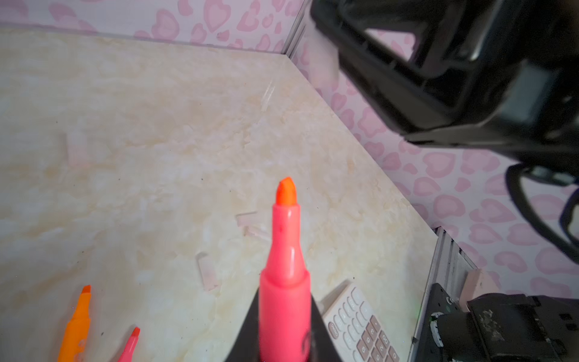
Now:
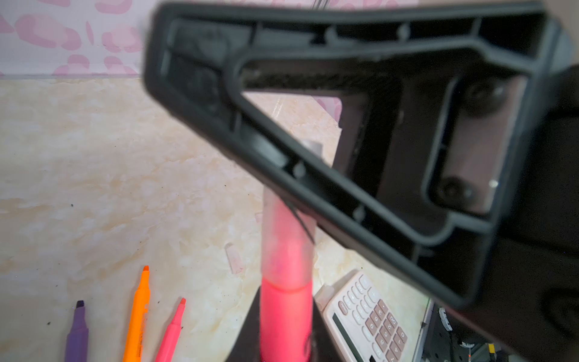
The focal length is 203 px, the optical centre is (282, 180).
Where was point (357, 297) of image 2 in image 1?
[349, 315]
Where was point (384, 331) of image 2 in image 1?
[376, 354]
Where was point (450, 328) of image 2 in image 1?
[441, 344]
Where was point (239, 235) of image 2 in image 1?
[216, 241]
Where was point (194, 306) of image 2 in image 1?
[152, 336]
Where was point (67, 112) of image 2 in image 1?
out of view
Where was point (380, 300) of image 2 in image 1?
[372, 317]
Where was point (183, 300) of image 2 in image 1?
[136, 329]
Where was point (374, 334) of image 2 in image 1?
[365, 359]
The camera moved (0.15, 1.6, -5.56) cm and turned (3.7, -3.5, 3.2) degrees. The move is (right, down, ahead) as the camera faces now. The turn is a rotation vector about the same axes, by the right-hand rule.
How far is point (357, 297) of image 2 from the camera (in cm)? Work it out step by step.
In image 1: (349, 315)
Lens distortion: small, but non-square pixels can throw off triangulation
Depth ≈ 32.2 cm
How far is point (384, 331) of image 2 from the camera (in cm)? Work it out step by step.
In image 1: (376, 354)
Lens distortion: small, but non-square pixels can throw off triangulation
Depth ≈ 30.9 cm
